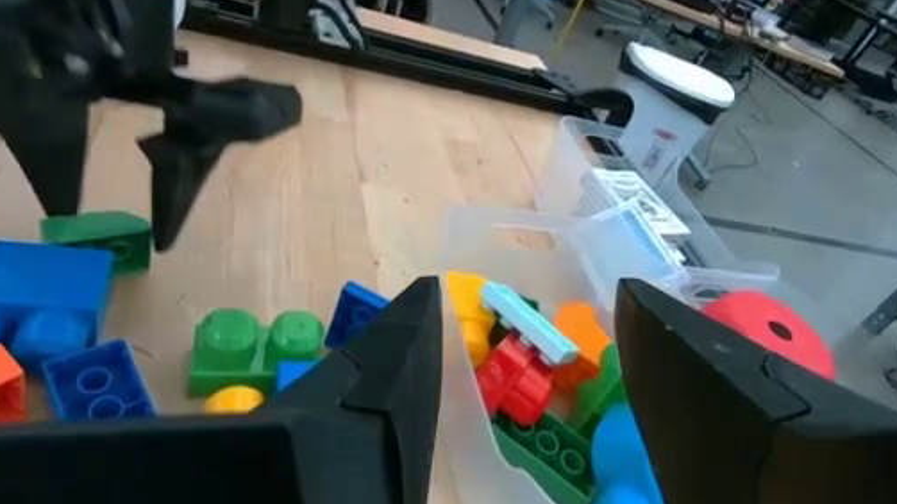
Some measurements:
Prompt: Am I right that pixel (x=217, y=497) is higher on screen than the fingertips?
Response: No.

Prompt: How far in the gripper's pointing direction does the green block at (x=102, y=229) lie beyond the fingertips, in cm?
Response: Around 18.1 centimetres.

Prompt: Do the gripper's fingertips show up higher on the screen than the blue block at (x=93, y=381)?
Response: Yes.

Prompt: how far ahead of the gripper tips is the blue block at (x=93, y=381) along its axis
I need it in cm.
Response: Around 10.7 centimetres.

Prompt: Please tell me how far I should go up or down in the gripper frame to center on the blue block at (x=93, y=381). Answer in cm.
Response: Down: 10.3 centimetres.

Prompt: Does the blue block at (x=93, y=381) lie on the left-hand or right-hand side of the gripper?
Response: Left.

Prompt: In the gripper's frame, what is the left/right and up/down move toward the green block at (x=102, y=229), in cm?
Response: Left: 21.1 centimetres / down: 6.4 centimetres.

